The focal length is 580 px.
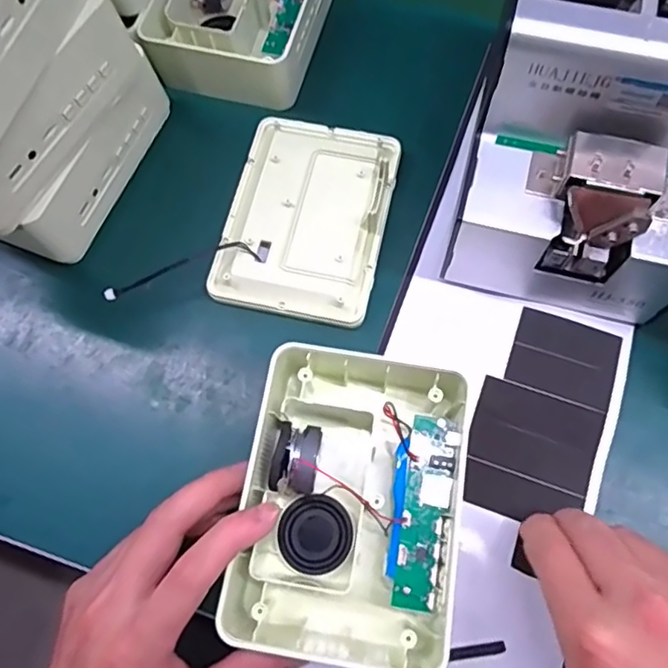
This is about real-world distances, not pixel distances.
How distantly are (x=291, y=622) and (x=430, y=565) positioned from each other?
80 millimetres

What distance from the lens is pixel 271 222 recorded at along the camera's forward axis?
365mm

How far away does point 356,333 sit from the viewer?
0.358 metres

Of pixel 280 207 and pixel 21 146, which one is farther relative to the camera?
pixel 280 207

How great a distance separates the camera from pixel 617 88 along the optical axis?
0.251 meters

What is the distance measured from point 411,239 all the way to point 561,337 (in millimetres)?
111

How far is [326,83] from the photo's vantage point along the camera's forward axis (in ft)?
1.380

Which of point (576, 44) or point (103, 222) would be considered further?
point (103, 222)

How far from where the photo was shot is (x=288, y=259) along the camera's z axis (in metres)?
0.358

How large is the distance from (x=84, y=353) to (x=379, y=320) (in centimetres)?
18.2

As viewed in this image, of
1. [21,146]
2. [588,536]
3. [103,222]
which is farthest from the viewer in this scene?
[103,222]

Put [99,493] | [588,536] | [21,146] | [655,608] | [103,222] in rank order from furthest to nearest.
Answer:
[103,222] → [99,493] → [21,146] → [588,536] → [655,608]

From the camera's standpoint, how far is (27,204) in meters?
0.325

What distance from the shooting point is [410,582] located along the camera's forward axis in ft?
0.939

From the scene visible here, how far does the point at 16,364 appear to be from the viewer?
1.190ft

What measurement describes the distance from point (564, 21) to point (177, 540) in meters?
0.296

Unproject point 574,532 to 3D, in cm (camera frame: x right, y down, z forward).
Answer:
(11.2, 9.1, 26.9)

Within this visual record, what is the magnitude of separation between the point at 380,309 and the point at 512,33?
0.171 m

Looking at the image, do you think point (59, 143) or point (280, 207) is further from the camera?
point (280, 207)

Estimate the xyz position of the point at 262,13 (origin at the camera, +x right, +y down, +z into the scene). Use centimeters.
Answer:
(-5.2, -23.4, 41.3)

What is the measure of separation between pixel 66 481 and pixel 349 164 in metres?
0.255

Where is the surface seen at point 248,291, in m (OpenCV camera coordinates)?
(-0.052, -0.026, 0.359)

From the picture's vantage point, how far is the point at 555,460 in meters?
0.326
